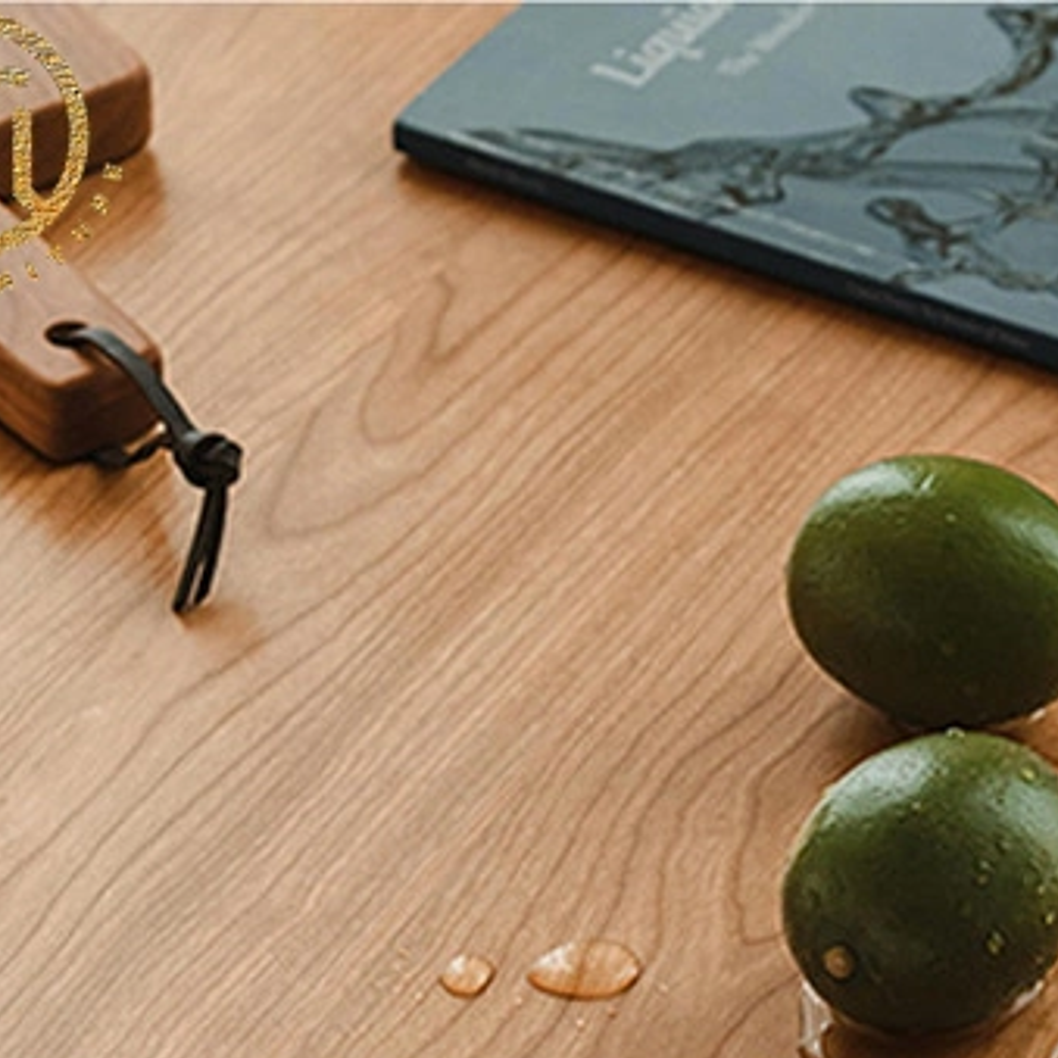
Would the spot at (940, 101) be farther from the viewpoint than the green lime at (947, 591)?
Yes.
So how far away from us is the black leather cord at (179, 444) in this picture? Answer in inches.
About 47.5 in.
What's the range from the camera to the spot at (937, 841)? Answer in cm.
About 108.2 cm.
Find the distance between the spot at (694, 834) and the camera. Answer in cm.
About 115.3 cm.
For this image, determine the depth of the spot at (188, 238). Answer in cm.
About 130.8 cm.
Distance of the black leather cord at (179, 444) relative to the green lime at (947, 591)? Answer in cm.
About 18.2 cm.
